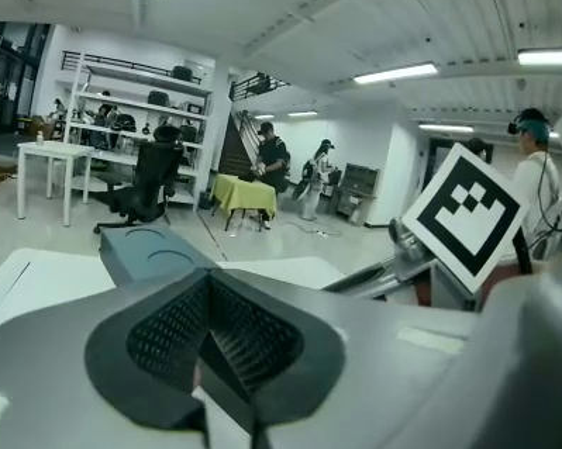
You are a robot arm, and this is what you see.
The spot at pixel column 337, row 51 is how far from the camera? 271 cm.
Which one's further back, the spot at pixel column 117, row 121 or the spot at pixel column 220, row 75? The spot at pixel column 220, row 75.
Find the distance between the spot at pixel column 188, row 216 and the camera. 277 cm.
